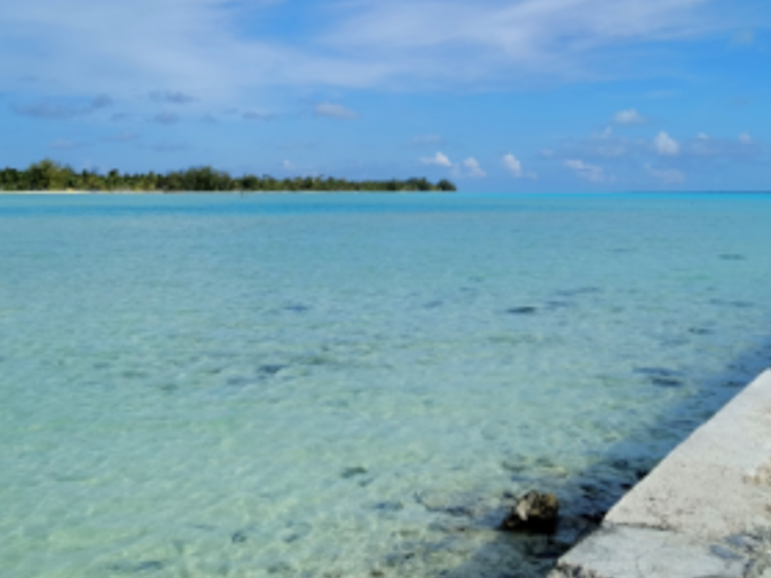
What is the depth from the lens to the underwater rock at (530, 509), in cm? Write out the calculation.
Opposite edges: (502, 520), (559, 520)
Physical span across the line of sight ≈ 28.6 cm
Apparent span = 559 - 502 = 57 px
Focal length ≈ 870 px
Depth = focal length × physical span / apparent span = 870 × 28.6 / 57 = 436.5 cm
